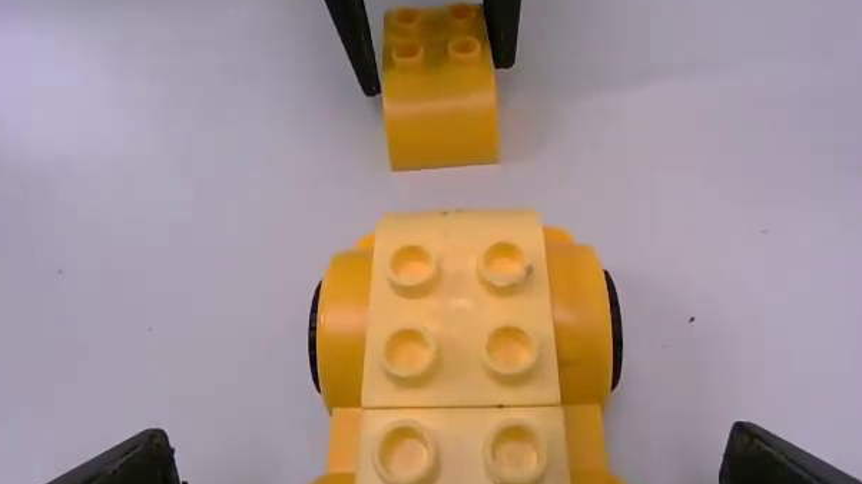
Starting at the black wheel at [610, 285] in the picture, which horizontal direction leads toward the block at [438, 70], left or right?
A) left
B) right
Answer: A
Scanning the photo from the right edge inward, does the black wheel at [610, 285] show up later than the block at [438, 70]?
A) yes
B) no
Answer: B
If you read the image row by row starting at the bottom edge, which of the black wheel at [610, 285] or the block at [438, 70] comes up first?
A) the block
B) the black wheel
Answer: B
